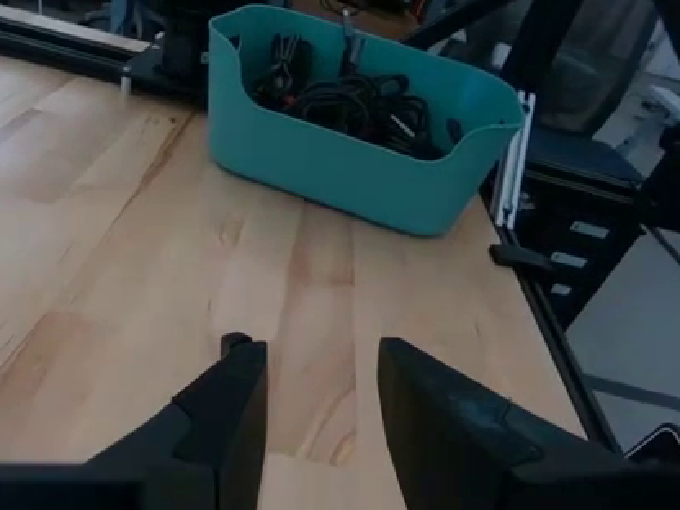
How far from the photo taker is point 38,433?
0.770 feet

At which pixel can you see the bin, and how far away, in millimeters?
(360, 169), 470 millimeters

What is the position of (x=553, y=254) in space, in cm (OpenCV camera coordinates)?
(27.9, 0.0, 73.3)

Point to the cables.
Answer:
[352, 95]

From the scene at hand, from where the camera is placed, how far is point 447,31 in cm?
59.5

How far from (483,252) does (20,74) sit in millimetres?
541

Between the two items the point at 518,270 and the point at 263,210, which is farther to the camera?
the point at 518,270

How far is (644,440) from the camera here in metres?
0.31

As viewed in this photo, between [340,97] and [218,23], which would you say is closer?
[218,23]

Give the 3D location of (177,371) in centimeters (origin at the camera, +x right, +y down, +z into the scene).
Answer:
(-9.3, 6.7, 29.2)

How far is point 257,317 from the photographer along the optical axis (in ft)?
1.15

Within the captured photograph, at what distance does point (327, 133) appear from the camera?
452mm

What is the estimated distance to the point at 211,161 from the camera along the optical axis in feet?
1.71

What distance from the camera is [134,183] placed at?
17.56 inches

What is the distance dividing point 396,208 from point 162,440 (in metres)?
0.44

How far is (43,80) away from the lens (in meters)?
0.57

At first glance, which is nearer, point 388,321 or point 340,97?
point 388,321

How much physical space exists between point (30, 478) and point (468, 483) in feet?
0.18

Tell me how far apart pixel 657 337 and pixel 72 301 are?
2.54m
